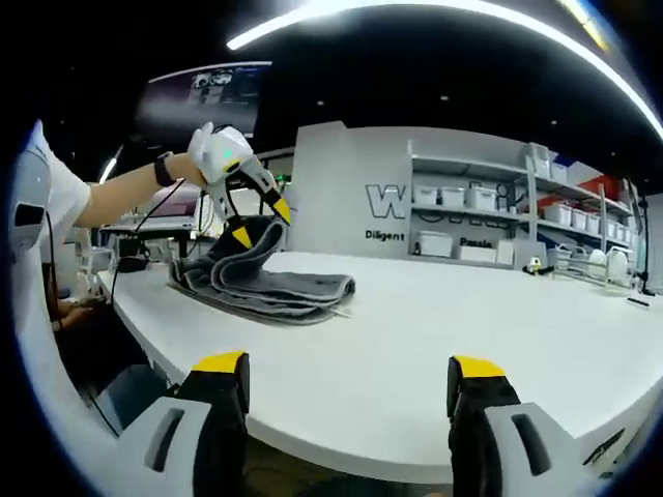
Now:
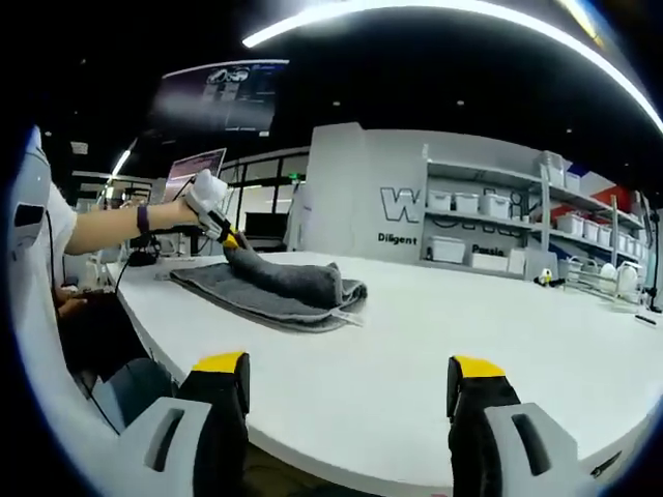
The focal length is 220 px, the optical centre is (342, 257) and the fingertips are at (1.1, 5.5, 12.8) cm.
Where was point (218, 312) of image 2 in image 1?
[210, 312]
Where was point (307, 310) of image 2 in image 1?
[296, 304]
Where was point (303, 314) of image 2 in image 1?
[291, 307]
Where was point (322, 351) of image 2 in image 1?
[316, 345]
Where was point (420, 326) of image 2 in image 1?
[409, 317]
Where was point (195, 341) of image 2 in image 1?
[190, 341]
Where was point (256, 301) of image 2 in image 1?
[245, 298]
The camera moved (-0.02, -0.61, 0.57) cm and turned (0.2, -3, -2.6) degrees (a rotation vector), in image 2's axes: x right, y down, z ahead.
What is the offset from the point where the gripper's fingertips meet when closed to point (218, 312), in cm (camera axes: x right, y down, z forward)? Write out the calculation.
Same point in image 1: (210, 312)
Lens distortion: too large to triangulate
Estimated depth: about 25.6 cm
Right of the camera: about -16.9 cm
Down from the camera: about 7.4 cm
Offset = (right, down, depth) - fingertips = (-16.9, 7.4, 25.6) - (1.1, 5.5, 12.8) = (-18.0, 1.9, 12.8) cm
Between the fingers? no
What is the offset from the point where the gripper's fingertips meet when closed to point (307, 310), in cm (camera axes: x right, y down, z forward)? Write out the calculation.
Same point in image 1: (296, 304)
Lens distortion: small
With the camera's turn undone = (296, 304) rotated by (-0.2, 3, 2.6) degrees = (306, 302)
Shift in y = 302 - 310 = -8 px, too small to triangulate
Estimated depth: about 27.8 cm
Right of the camera: about -4.6 cm
Down from the camera: about 6.8 cm
Offset = (right, down, depth) - fingertips = (-4.6, 6.8, 27.8) - (1.1, 5.5, 12.8) = (-5.7, 1.3, 15.0) cm
Between the fingers? no
